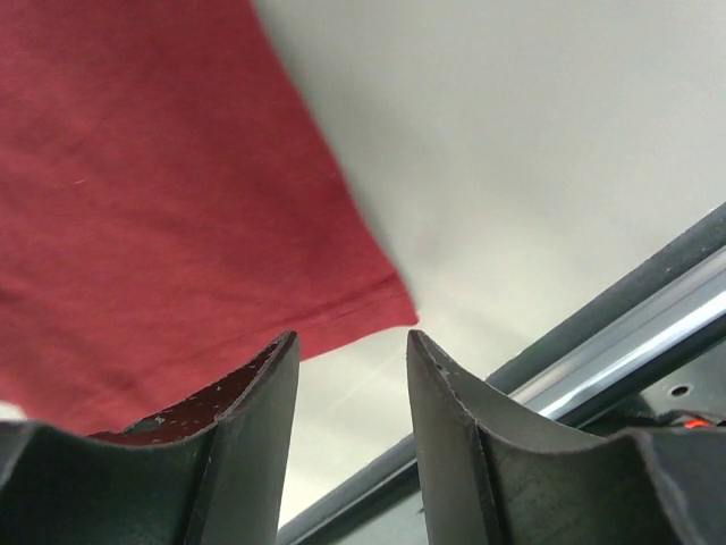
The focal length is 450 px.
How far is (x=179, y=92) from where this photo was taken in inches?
4.73

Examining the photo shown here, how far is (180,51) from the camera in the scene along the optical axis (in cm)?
11.4

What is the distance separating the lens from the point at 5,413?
0.19m

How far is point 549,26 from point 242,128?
8.8 cm

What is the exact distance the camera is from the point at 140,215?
0.14 metres

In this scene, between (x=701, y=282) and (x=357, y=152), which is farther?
(x=701, y=282)

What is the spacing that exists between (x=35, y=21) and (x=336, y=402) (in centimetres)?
16.8

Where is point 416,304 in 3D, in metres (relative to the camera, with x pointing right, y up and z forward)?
(0.021, -0.011, 0.171)

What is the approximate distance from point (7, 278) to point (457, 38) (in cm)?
16.8

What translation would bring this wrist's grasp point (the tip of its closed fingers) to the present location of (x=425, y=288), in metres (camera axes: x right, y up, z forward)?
(0.027, 0.015, 0.018)

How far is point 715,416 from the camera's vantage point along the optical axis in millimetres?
208

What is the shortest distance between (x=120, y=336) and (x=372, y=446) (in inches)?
5.12

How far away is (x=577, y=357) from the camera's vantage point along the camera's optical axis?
8.17 inches

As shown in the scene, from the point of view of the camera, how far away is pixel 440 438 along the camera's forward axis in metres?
0.09

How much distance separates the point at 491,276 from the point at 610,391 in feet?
0.31

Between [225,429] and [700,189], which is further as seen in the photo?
[700,189]

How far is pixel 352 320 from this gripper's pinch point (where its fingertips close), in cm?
2.3

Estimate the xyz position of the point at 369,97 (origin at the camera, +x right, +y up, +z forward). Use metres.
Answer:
(0.002, 0.051, 0.126)

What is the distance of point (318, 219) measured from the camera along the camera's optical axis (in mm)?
144

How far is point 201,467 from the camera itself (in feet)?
0.18

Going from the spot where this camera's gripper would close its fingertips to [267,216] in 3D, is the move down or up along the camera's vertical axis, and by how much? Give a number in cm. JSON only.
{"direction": "up", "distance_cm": 3.9}

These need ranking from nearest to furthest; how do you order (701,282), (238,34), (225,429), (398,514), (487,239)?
1. (225,429)
2. (238,34)
3. (487,239)
4. (701,282)
5. (398,514)

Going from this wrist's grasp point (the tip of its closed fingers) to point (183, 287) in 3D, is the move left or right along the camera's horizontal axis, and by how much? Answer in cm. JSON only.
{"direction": "left", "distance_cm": 6.1}

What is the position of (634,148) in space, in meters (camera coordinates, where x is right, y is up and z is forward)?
(0.086, 0.040, 0.139)

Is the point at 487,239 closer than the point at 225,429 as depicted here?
No

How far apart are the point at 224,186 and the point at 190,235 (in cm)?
2.2

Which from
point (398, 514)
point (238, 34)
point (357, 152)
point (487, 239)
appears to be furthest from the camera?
point (398, 514)
